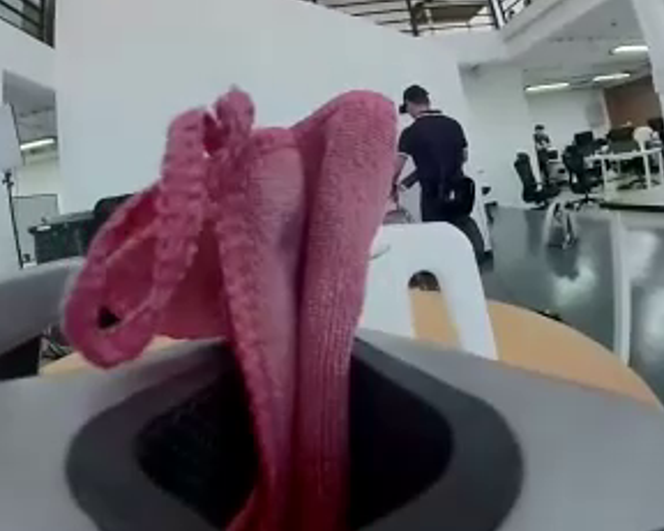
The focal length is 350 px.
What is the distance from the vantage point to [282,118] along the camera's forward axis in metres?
2.574

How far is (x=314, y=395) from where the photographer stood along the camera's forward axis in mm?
97

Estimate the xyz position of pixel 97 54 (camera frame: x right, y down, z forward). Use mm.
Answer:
(-2006, -1647, 2186)

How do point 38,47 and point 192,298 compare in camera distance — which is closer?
point 192,298

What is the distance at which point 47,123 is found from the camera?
3.559 meters

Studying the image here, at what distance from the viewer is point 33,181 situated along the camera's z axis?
4.187 meters

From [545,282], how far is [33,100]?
480.2 cm

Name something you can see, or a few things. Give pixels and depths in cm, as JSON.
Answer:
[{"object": "cloth", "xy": [261, 241], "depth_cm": 8.6}]

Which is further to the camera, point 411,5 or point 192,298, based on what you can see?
point 411,5

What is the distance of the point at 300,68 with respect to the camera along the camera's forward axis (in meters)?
2.503

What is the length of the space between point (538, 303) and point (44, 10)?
4901mm

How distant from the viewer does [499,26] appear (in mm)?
3777

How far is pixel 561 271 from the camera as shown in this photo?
2.570 metres

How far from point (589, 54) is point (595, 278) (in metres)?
3.860

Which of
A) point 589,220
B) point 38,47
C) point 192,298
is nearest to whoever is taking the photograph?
point 192,298

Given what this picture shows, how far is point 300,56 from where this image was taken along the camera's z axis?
247.7 cm

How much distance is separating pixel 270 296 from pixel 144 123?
2951 mm

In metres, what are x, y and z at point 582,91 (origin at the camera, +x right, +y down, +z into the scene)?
(4.569, -2.738, 4.988)
